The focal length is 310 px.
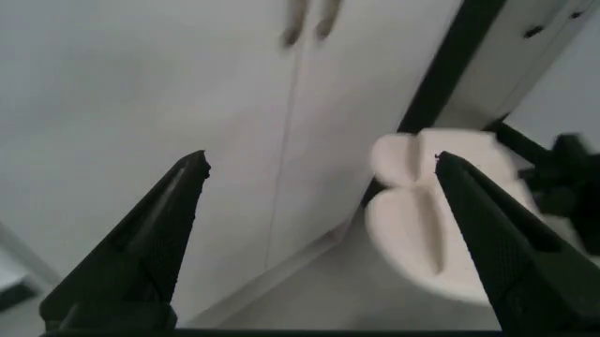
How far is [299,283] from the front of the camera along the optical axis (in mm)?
588
